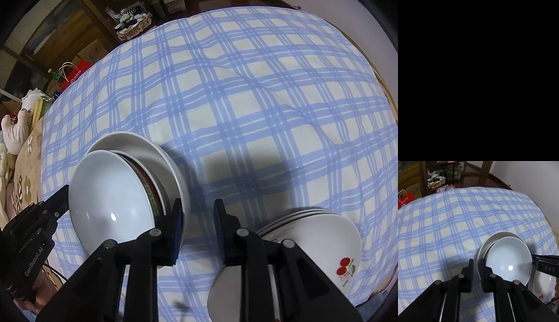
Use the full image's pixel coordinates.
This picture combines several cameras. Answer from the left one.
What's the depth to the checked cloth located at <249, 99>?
15.0 centimeters
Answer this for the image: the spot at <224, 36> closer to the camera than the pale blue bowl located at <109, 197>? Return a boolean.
false
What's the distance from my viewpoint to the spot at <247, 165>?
14.5 centimeters
